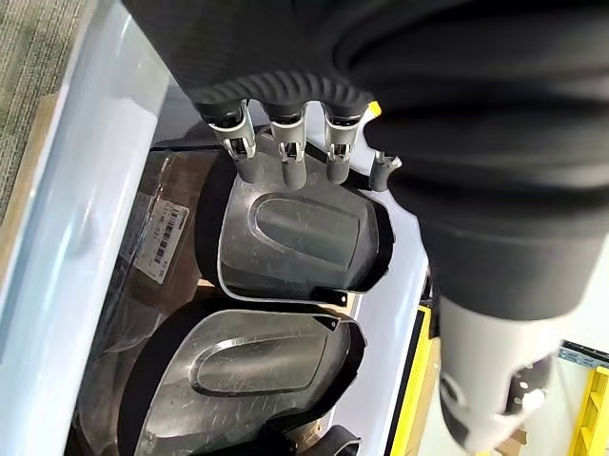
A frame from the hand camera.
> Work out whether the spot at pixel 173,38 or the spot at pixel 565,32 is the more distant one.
spot at pixel 173,38
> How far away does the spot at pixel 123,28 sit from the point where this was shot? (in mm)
100
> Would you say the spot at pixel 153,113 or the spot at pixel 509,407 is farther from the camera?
spot at pixel 153,113
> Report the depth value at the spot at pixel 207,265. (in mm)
220
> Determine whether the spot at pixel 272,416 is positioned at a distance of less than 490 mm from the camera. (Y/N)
Y
